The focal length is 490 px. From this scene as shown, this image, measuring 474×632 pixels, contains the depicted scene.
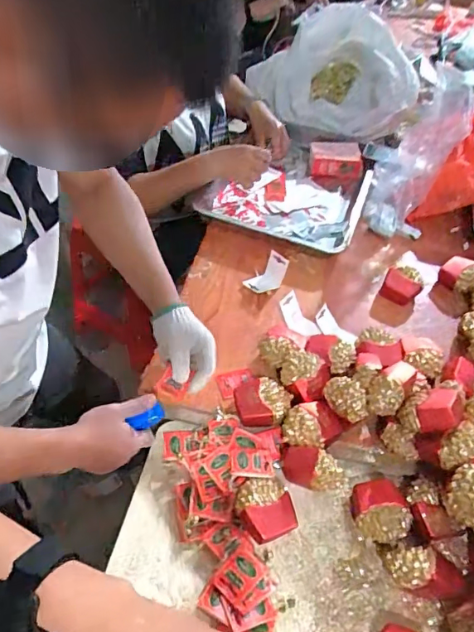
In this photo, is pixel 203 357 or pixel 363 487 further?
pixel 203 357

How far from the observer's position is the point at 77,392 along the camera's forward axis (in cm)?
106.3

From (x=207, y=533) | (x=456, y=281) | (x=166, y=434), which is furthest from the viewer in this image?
(x=456, y=281)

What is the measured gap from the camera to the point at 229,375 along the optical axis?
77.5 centimetres

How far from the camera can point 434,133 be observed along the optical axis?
3.470ft

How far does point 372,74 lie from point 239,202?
0.567 meters

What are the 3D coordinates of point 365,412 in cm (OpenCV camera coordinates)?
(18.2, 13.7, 68.4)

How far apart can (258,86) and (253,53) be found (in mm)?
680

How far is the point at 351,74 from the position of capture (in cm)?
137.8

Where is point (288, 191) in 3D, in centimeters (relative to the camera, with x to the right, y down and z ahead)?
(12.1, -28.9, 116.2)

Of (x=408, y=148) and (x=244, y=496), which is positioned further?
(x=408, y=148)

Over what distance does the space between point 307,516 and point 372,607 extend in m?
0.132

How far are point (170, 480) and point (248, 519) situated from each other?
12.2 cm

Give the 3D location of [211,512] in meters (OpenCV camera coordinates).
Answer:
(-0.034, 0.260, 0.630)

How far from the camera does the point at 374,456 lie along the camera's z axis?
2.318 ft

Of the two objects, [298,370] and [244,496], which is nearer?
[244,496]

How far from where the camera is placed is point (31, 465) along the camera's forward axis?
561 mm

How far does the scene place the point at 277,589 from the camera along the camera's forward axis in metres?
0.587

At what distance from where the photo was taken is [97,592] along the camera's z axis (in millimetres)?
300

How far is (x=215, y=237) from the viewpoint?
1017 mm

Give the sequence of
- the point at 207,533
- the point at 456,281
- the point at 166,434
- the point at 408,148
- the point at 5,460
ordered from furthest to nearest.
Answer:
the point at 408,148 > the point at 456,281 > the point at 166,434 > the point at 207,533 > the point at 5,460

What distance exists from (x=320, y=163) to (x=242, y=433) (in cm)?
77.6

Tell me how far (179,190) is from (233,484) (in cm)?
66.2
